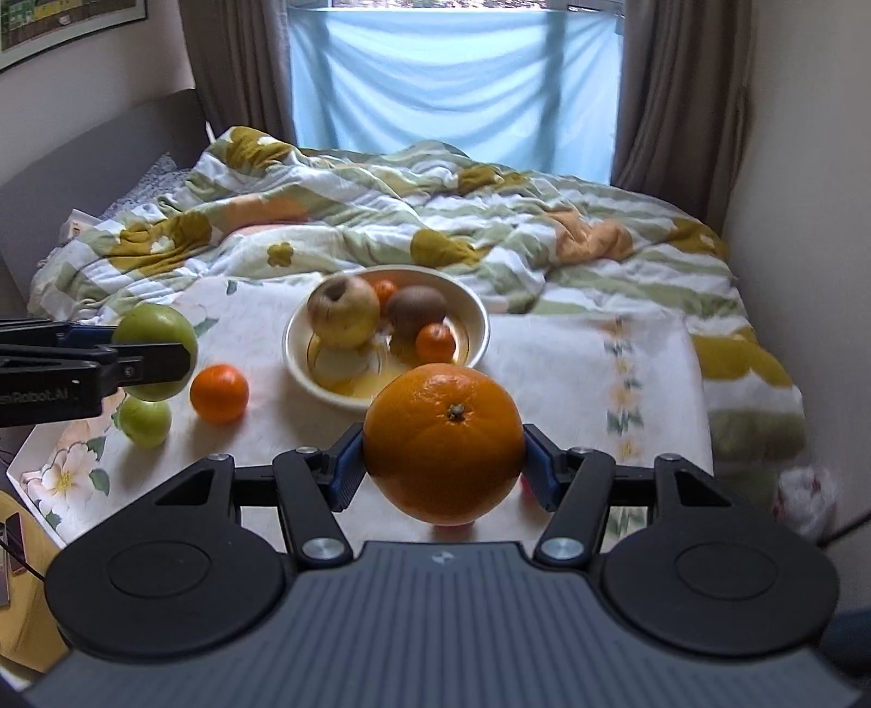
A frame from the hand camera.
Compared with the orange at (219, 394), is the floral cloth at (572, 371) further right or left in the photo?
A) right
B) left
A)
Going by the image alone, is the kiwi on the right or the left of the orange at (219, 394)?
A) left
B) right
B)
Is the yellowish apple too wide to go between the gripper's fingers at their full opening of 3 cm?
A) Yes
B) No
A)
